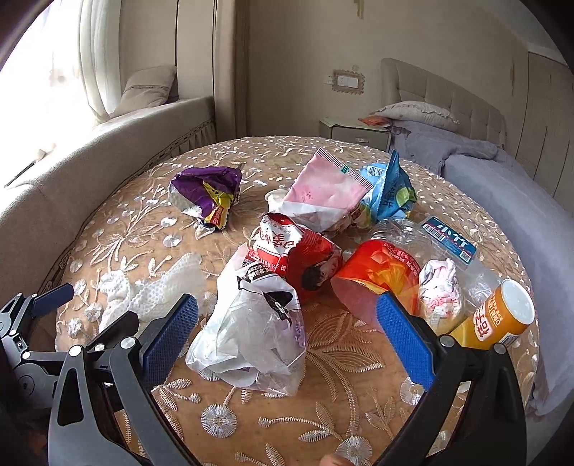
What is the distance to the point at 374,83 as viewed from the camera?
4.569 ft

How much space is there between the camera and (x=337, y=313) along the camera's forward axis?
17.1cm

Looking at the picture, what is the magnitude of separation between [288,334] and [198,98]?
45.35 inches

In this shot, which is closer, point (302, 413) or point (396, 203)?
point (302, 413)

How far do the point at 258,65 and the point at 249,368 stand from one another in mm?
1772

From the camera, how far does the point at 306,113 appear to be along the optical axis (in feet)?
5.107

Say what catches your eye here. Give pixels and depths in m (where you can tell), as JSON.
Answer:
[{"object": "nightstand", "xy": [354, 129], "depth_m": 1.346}, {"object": "clear plastic bag", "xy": [250, 337]}, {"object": "blue bag", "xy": [390, 189], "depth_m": 0.236}, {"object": "purple wrapper", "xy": [201, 191], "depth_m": 0.246}, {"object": "red wrapper", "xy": [294, 254], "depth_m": 0.144}, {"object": "orange bottle", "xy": [498, 315]}]

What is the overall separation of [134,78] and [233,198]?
1445 mm

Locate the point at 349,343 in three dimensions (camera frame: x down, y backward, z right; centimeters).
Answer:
(8.3, -14.9, 4.9)

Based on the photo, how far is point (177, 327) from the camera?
84mm

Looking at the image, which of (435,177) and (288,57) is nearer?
(435,177)

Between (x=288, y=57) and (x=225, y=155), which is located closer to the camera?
(x=225, y=155)

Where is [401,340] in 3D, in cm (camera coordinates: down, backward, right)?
(4.6, -7.9, 5.1)

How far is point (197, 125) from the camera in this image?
2.739 ft

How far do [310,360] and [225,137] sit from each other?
46.67 inches

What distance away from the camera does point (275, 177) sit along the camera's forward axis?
14.37 inches

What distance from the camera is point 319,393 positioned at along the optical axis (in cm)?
11.9

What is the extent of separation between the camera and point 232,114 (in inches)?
39.69
